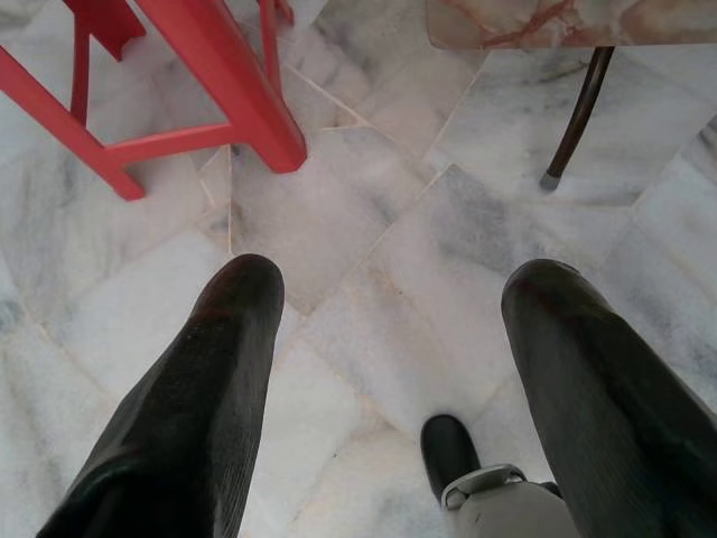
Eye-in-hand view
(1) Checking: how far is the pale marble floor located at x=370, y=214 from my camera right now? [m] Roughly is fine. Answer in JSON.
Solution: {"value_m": 0.72}
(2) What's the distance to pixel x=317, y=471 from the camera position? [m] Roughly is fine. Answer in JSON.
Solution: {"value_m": 0.63}
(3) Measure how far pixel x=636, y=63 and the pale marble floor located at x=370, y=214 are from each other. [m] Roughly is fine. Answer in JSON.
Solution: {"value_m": 0.49}
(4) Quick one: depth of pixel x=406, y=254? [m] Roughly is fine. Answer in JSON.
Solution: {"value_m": 0.69}
